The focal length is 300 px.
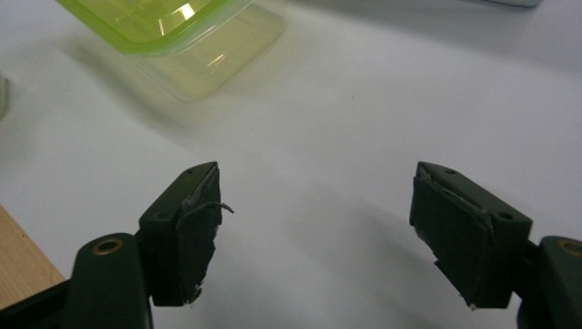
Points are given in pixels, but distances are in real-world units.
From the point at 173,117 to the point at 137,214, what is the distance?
0.06 meters

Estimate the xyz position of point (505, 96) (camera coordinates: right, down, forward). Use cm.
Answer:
(10.5, -3.3, 14.4)

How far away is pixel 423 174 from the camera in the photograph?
90mm

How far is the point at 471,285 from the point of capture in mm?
70

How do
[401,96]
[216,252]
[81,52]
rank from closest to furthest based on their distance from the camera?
[216,252], [401,96], [81,52]

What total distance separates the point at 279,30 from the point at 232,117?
7.1 cm

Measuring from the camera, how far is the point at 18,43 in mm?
244

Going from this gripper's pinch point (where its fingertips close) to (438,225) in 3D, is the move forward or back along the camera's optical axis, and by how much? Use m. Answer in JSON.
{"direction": "back", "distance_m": 0.031}

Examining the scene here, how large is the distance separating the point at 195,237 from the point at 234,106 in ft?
0.36

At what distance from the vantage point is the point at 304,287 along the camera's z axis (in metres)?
0.12

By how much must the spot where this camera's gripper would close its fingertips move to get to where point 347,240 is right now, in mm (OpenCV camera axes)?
(15, 25, 12)

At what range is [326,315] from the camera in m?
0.11

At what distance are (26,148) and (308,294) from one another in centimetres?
19.5

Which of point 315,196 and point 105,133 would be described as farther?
point 105,133

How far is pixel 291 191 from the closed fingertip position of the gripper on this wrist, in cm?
2.9

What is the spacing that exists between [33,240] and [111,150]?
5.9cm

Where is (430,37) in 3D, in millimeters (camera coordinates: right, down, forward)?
(80, -72, 169)

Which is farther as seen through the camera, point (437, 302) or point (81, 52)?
point (81, 52)

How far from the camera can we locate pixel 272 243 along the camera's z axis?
130 millimetres

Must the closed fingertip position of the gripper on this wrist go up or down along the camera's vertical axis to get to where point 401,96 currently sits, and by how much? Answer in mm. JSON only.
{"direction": "up", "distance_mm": 41}

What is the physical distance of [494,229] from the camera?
64 mm

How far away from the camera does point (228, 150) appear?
0.16 m

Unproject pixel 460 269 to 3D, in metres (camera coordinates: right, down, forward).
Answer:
(0.042, 0.026, 0.074)

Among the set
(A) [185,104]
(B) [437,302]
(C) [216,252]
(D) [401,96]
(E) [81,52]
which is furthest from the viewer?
(E) [81,52]

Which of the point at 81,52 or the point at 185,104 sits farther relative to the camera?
the point at 81,52

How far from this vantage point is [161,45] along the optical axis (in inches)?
5.02

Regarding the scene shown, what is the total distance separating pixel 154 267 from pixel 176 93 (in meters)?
0.14
